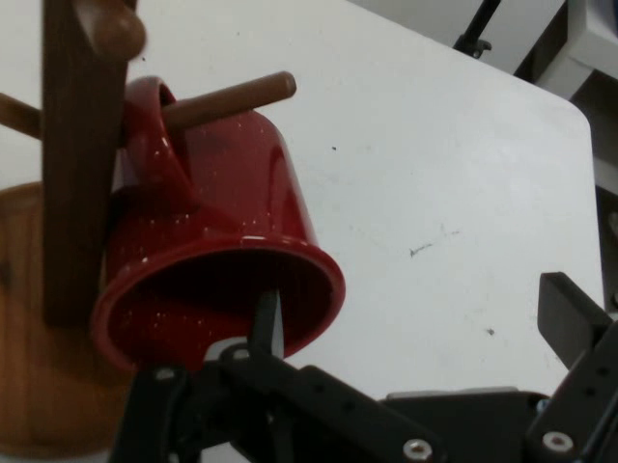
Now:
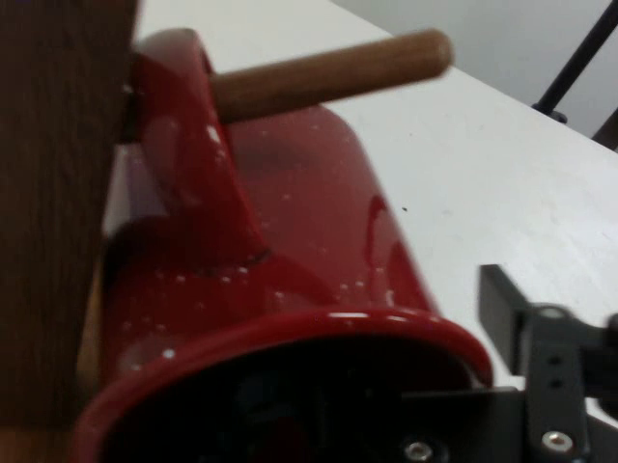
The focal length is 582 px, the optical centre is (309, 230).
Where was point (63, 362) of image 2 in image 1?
[91, 276]
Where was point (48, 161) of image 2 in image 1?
[80, 163]
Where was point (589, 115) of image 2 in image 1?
[522, 36]
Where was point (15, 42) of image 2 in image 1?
[62, 110]
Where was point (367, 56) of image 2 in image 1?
[248, 89]
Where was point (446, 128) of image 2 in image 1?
[370, 74]
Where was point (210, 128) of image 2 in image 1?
[163, 139]
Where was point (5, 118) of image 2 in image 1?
[56, 144]
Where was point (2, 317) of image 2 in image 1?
[54, 251]
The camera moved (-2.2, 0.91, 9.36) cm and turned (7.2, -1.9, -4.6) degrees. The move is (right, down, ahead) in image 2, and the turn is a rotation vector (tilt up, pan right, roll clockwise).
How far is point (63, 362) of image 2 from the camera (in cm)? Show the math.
In image 1: (91, 276)
Lens distortion: small
Without the rotation = (91, 276) rotated by (-7.2, 1.9, 4.6) degrees = (104, 333)
Shift in x = 104 − 63 = 41 px
Pixels from centre = 104 − 309 = -205 px
Depth = (focal length × move right − pixels from centre × move ahead) / shift = (582 × (-2.2) − (-205) × 9.36) / 41 = (-1280.4 − (-1918.8)) / 41 = 638.4 / 41 = 15.6 cm
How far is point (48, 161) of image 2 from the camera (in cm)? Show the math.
In image 1: (80, 163)
Lens distortion: small
Without the rotation = (80, 163) rotated by (-7.2, 1.9, 4.6) degrees = (107, 220)
Shift in x = 107 − 48 = 59 px
Pixels from centre = 107 − 309 = -202 px
Depth = (focal length × move right − pixels from centre × move ahead) / shift = (582 × (-2.2) − (-202) × 9.36) / 59 = (-1280.4 − (-1890.72)) / 59 = 610.32 / 59 = 10.3 cm
